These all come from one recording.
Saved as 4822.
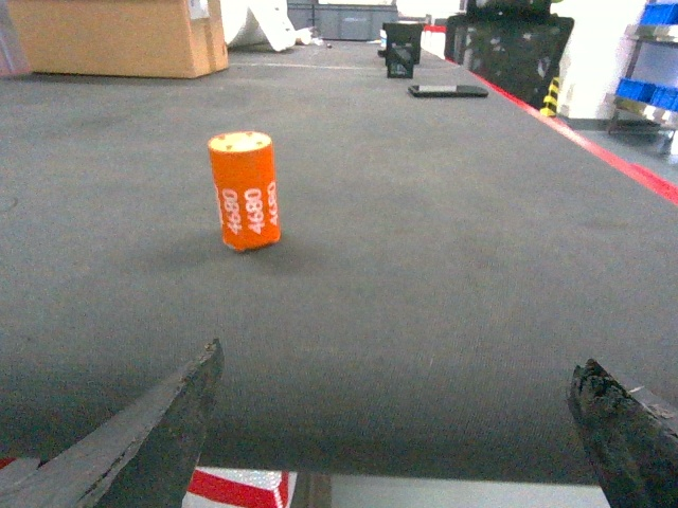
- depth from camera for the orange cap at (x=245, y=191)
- Close to 303 mm.
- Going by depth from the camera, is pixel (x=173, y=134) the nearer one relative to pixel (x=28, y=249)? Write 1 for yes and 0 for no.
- 0
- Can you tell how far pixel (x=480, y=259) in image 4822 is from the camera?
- Looks like 328 mm.
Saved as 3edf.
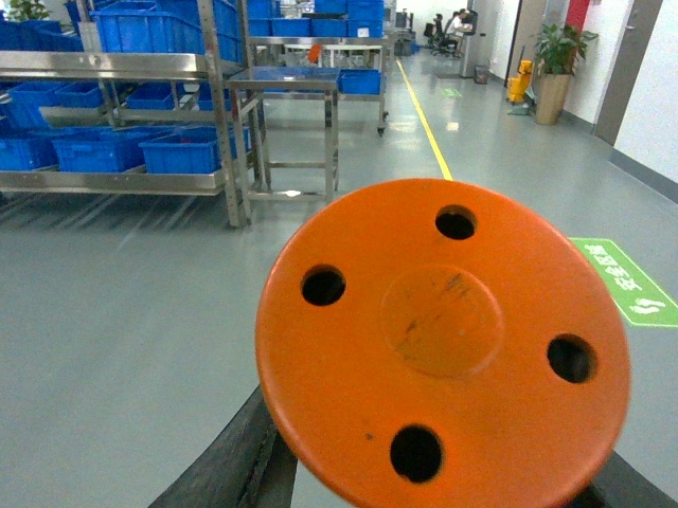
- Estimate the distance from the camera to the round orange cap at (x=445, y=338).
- The round orange cap at (x=445, y=338) sits about 78 mm away.
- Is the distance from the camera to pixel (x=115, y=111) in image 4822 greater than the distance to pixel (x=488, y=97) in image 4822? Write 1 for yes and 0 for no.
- 0
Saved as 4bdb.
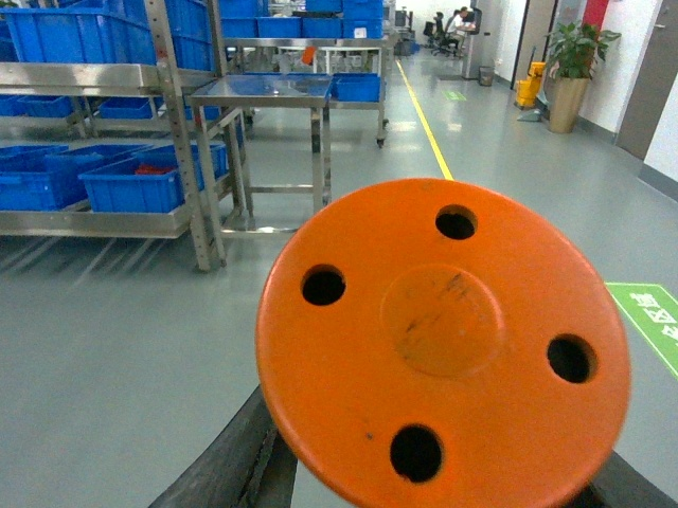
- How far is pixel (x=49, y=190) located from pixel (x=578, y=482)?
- Straight line: 2102 mm.
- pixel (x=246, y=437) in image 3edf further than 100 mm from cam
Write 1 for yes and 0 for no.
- 0
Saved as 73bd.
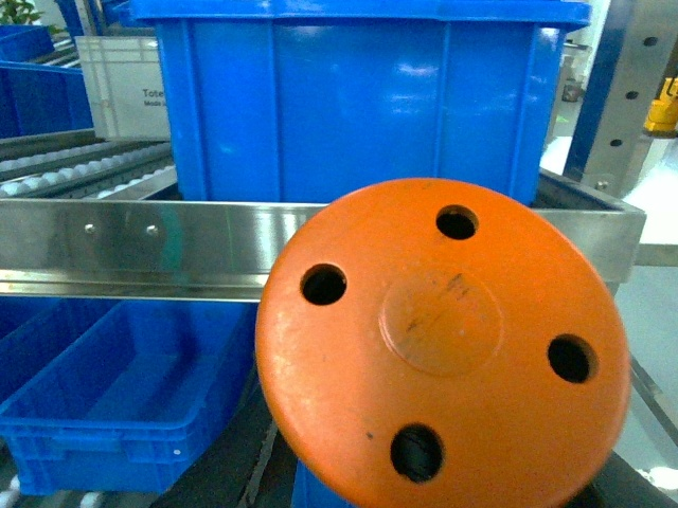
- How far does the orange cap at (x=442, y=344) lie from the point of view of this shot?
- 75 mm from the camera.
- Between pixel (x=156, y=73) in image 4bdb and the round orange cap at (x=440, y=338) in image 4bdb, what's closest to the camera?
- I'd say the round orange cap at (x=440, y=338) in image 4bdb.
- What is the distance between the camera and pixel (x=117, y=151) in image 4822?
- It's roughly 555 mm from the lens.
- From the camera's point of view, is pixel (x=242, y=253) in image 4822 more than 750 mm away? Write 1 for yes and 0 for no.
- 0
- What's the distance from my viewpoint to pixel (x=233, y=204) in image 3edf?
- 2318 mm or so.
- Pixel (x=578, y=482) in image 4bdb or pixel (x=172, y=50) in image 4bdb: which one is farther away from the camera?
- Looks like pixel (x=172, y=50) in image 4bdb.
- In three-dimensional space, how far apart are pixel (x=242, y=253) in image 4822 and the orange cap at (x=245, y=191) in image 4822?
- I get 52 mm.
